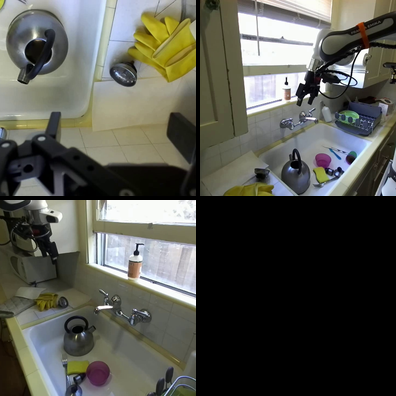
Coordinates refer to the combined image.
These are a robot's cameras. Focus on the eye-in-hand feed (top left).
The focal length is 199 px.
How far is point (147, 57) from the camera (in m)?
0.535
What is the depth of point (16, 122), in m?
0.629
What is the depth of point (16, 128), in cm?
62.5
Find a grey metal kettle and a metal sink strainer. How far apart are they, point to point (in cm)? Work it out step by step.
Grey metal kettle: pixel (16, 44), depth: about 56.3 cm
Metal sink strainer: pixel (123, 74), depth: about 54.9 cm
Gap across the image: about 31.0 cm
Depth gap = 56.3 - 54.9 = 1.4 cm
Total distance = sqrt(gap across the image^2 + depth gap^2) = sqrt(31.0^2 + 1.4^2) = 31.0 cm
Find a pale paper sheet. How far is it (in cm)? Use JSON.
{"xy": [132, 105], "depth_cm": 65.4}
